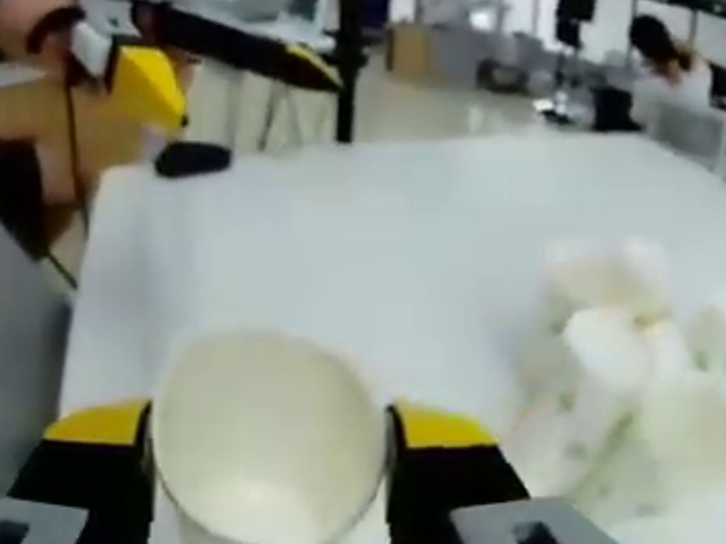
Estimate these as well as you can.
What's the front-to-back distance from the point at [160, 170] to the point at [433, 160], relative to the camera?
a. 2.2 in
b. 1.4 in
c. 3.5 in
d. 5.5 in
d
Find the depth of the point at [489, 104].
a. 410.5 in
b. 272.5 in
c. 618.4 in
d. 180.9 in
d
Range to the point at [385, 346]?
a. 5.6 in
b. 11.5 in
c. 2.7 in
b
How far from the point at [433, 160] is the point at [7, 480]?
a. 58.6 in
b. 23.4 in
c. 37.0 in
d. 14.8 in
b
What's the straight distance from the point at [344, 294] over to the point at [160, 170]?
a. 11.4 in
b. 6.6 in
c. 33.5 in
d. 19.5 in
a
